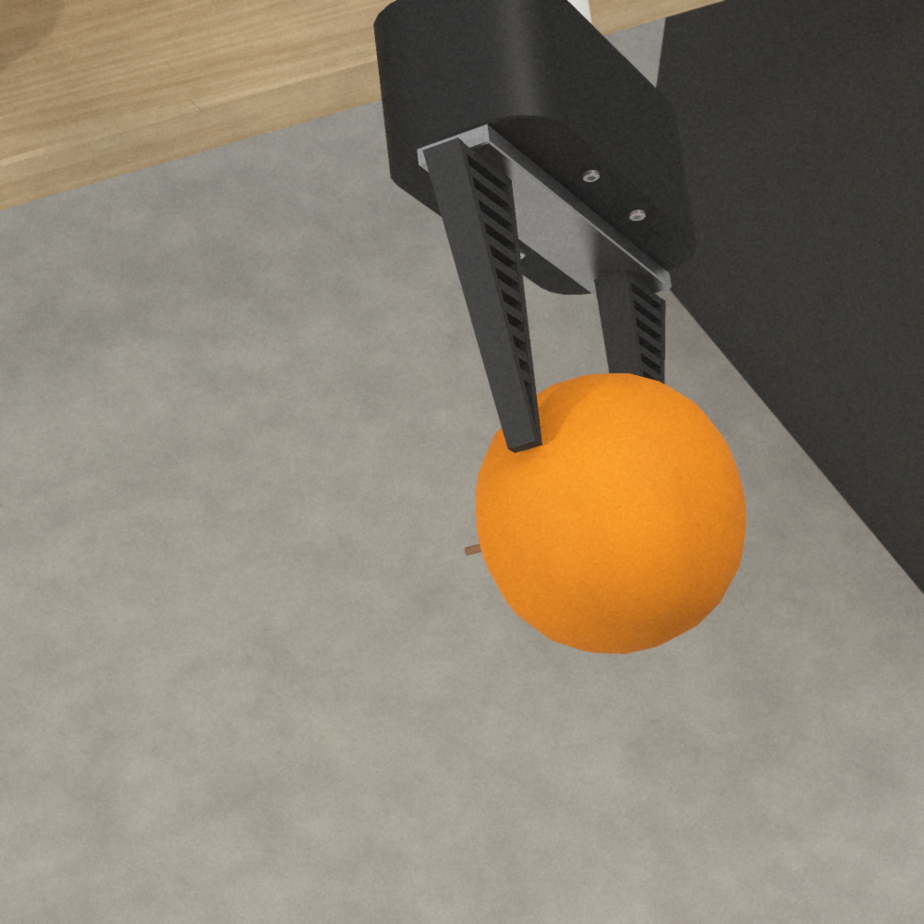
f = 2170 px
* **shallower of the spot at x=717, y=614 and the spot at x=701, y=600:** the spot at x=701, y=600
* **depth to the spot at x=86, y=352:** 2.08 m
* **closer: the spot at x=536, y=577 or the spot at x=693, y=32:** the spot at x=536, y=577
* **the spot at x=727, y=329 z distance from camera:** 2.10 m
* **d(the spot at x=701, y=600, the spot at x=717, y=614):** 1.31 m
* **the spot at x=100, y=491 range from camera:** 1.97 m
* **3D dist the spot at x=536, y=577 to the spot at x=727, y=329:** 1.53 m
